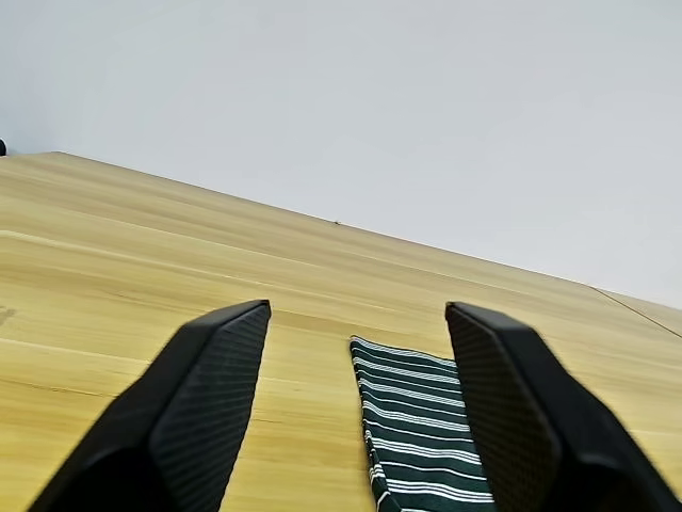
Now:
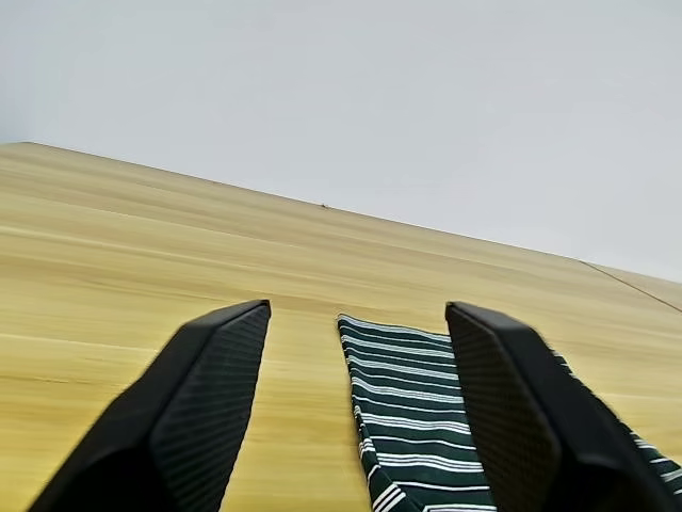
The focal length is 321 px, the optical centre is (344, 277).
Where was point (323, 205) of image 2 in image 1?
[337, 222]
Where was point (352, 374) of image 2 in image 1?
[363, 398]
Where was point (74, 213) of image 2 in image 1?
[103, 226]
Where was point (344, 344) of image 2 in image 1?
[356, 366]
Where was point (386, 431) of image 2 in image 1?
[395, 457]
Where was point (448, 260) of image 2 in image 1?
[458, 283]
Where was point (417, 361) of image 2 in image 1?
[426, 386]
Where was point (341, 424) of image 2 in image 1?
[352, 447]
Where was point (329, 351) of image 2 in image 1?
[342, 373]
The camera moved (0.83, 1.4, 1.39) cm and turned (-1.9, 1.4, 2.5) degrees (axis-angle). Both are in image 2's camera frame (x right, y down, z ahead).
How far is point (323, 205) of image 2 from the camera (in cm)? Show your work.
In image 1: (337, 222)
Lens distortion: small
Without the rotation = (337, 222) rotated by (1.9, -1.4, -2.5) degrees = (326, 211)
Disparity in y = 211 − 205 = 6 px, too small to triangulate
Depth ≈ 82.9 cm
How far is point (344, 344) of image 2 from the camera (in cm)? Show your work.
In image 1: (356, 366)
Lens distortion: small
Without the rotation = (356, 366) rotated by (1.9, -1.4, -2.5) degrees = (352, 354)
Disparity in y = 354 − 344 = 10 px
Pixels from centre = 354 − 277 = 77 px
Depth = (focal length × move down − pixels from centre × move ahead) / disparity = (321 × 1.4 − 77 × 1.39) / 10 = (449.4 − 107.03) / 10 = 342.37 / 10 = 34.2 cm
